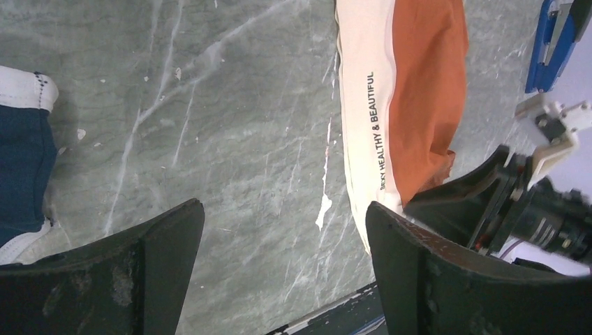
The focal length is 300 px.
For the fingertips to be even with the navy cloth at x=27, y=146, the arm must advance 1.4 centimeters.
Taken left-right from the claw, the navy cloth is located 11.8 centimeters to the left.
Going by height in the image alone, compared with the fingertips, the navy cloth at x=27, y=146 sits higher.
